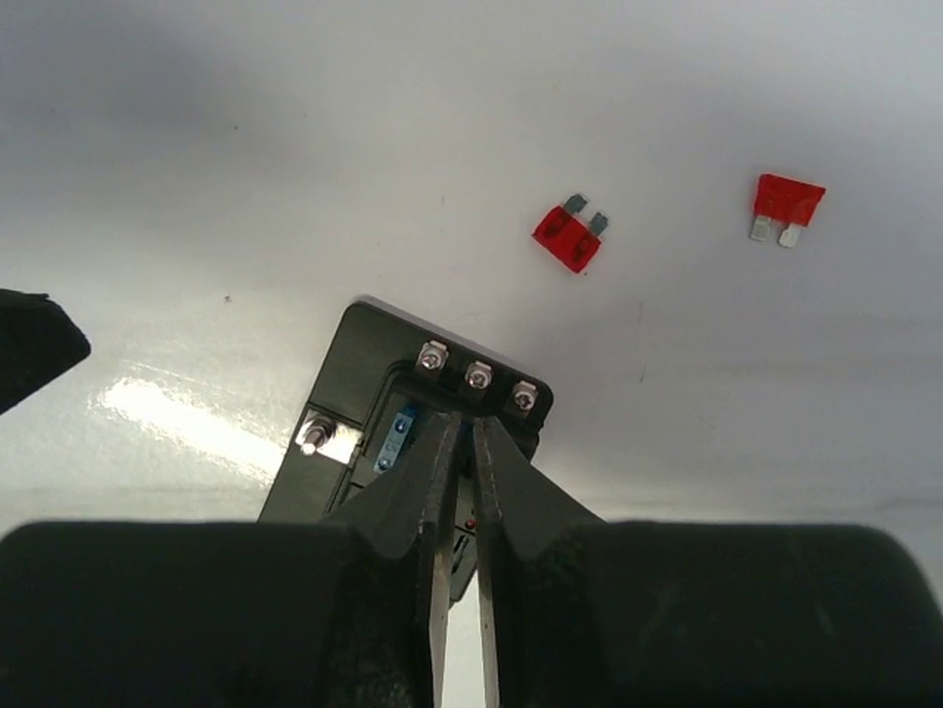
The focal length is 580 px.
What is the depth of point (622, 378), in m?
0.187
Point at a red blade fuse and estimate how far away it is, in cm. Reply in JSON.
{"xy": [787, 202], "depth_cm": 17.5}
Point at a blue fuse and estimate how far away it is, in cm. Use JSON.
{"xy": [404, 419], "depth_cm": 16.9}
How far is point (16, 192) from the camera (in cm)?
17.4
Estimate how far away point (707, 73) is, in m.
0.170
